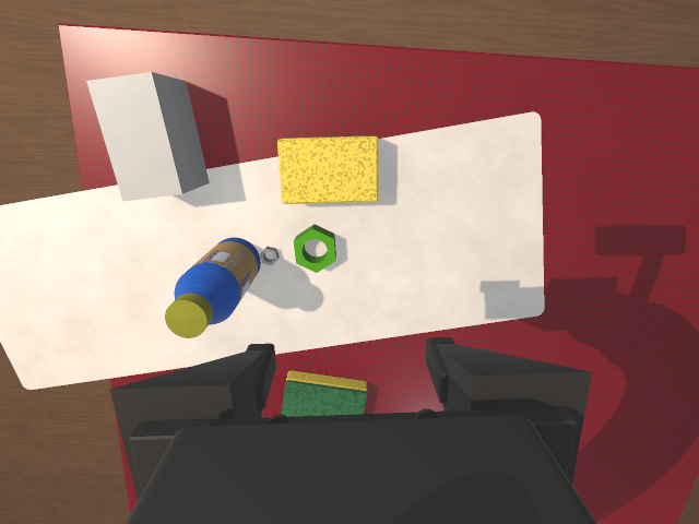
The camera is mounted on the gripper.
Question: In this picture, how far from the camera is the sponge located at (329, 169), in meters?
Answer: 0.348 m

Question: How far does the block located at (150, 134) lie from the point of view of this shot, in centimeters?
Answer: 31.2 cm

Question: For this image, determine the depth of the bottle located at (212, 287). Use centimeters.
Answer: 30.9 cm

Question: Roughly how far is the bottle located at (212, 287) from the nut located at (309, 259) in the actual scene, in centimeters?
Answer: 11.4 cm

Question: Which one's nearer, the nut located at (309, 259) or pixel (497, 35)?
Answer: the nut located at (309, 259)

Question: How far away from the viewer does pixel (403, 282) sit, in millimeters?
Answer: 420 mm

